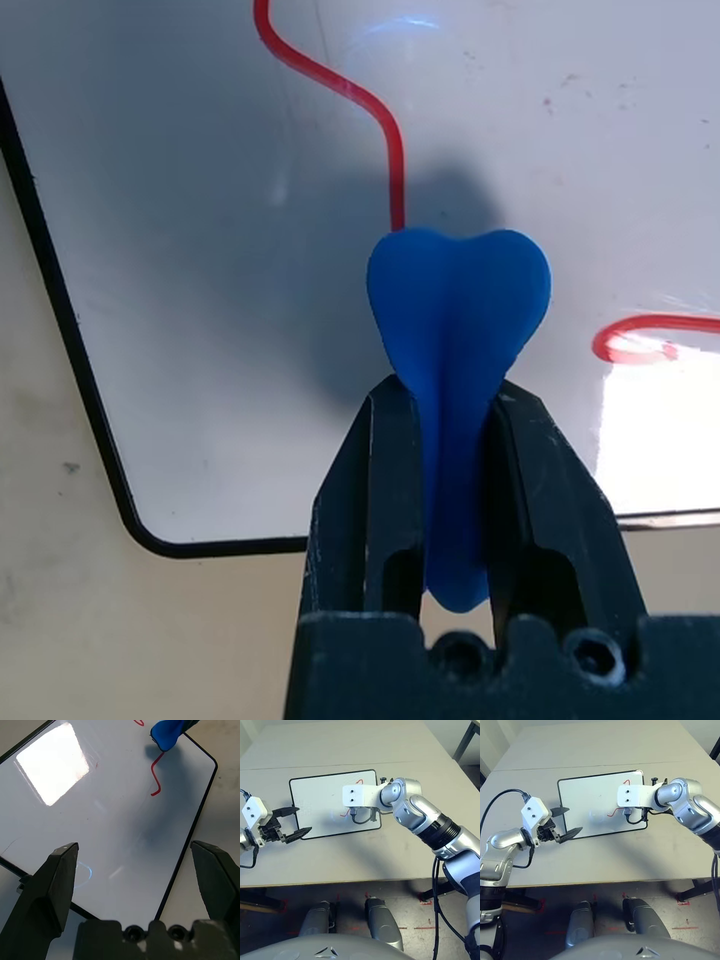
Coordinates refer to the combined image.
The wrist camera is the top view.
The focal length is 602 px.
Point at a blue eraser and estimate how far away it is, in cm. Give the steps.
Position in the image: (457, 294)
Endpoints: (459, 238), (459, 611)
Apparent span = 611 - 238 = 373 px
Physical span: about 7.0 cm
Distance from the camera = focal length * physical span / apparent span = 602 * 7.0 / 373 = 11.3 cm
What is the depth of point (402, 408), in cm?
10.3
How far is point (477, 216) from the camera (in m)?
0.135
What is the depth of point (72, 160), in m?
0.132
